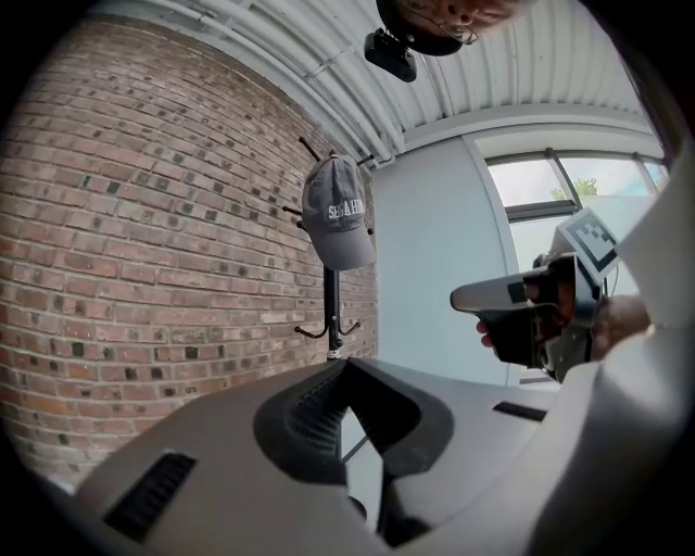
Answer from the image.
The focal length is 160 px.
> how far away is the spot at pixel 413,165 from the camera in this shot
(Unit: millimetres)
Somewhere near 1515 millimetres.
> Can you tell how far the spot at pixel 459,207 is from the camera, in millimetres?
The depth is 1206 millimetres.
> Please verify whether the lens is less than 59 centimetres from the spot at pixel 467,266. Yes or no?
No
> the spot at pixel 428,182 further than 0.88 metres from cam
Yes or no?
Yes
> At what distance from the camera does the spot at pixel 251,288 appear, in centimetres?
About 60.1 centimetres.
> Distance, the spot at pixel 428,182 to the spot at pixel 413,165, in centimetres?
Around 32.1 centimetres.
